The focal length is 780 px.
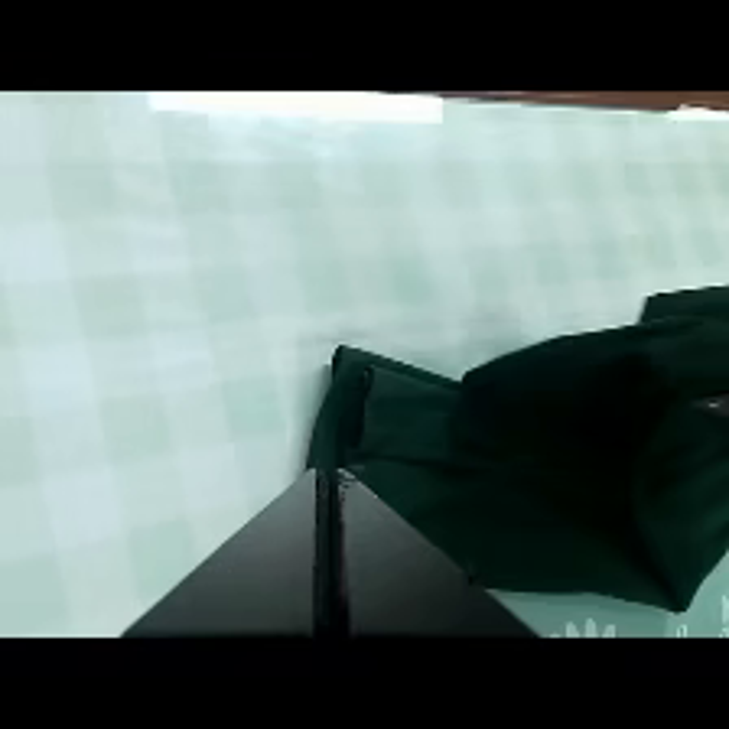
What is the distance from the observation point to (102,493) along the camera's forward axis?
452mm

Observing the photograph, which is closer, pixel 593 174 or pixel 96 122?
pixel 96 122

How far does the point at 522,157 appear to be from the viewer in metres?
0.709

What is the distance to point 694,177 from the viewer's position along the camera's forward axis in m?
0.838

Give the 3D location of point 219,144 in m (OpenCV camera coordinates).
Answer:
(-0.085, -0.165, 0.554)

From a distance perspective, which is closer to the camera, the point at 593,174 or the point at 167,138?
the point at 167,138

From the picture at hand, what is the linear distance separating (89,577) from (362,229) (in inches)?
12.51

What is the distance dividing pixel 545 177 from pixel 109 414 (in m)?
0.461

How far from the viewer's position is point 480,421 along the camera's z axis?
58.6 cm

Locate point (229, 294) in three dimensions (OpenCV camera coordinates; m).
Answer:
(-0.074, -0.056, 0.526)

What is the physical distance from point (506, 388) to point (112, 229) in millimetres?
299

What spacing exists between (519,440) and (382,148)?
0.841ft

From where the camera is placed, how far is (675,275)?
2.547 ft

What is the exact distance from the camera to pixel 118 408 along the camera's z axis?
1.540 feet

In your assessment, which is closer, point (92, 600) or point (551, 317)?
point (92, 600)

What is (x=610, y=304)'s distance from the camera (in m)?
0.716

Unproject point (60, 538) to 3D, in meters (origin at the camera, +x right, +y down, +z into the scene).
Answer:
(-0.155, 0.090, 0.435)

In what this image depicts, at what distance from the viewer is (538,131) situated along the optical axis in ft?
2.393

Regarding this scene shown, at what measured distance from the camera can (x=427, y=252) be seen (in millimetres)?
623

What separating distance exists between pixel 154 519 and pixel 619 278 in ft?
1.617

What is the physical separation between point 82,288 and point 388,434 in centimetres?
22.5
